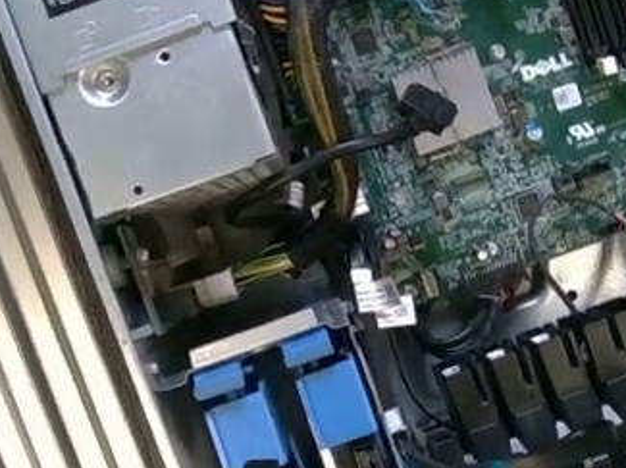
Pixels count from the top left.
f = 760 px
Operator: Let me know the depth of point (212, 70). Measure in inches. Format: JSON
Robot: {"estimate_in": 9.6}
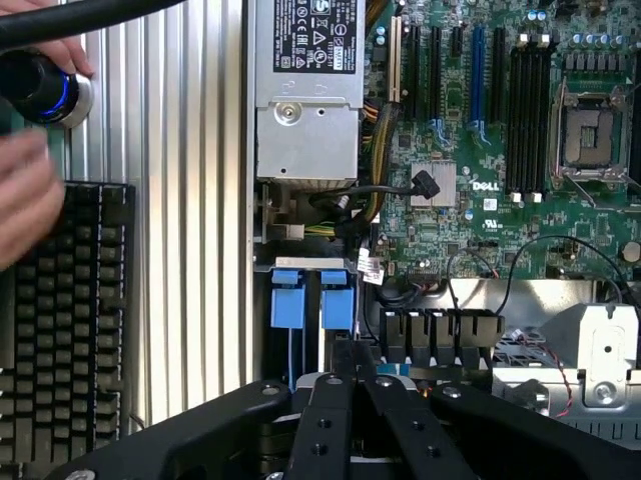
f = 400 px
Operator: Let me know the depth of point (527, 219). Measure in inches. Format: JSON
Robot: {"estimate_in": 15.7}
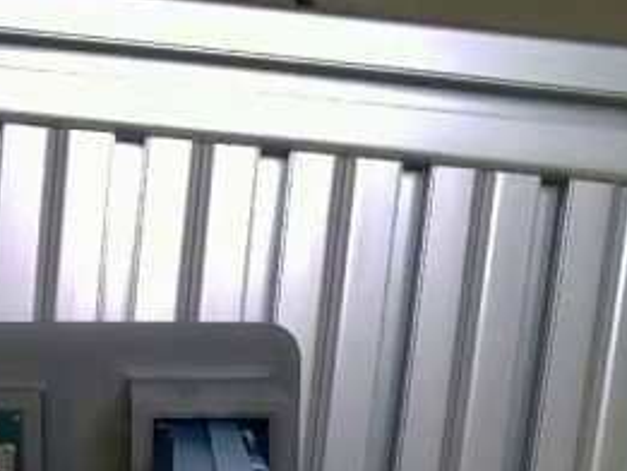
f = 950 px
Operator: Let me know the depth of point (188, 87). Measure in inches. Format: JSON
Robot: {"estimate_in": 10.4}
